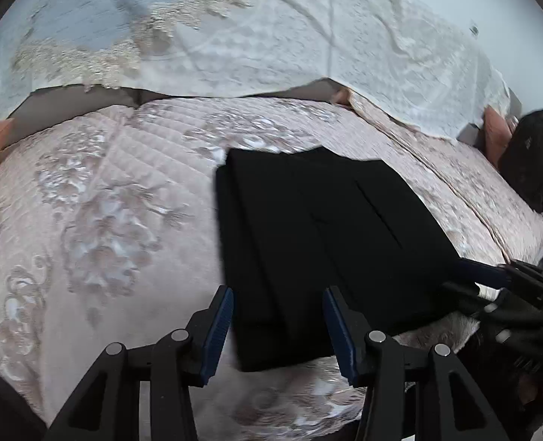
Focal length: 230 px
What's the depth of the pink quilted bed at pixel x=110, y=217 in this frame (inches)?
7.2 inches
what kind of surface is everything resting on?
a pale quilted floral cover
Say which is more distant from the camera: the black pants at pixel x=317, y=243 or the spot at pixel x=210, y=117.
the spot at pixel x=210, y=117
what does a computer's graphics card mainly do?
it handles rendering images and video for the display.
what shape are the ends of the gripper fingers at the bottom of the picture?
they narrow to pointed, wedge-like tips.
How far from the camera would you say the white embossed headboard at pixel x=279, y=37 is (inches)?
16.9 inches
What's the range from the camera to the spot at pixel x=127, y=78 (inches)?
15.6 inches
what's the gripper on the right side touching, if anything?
looks like the edge of the black cloth
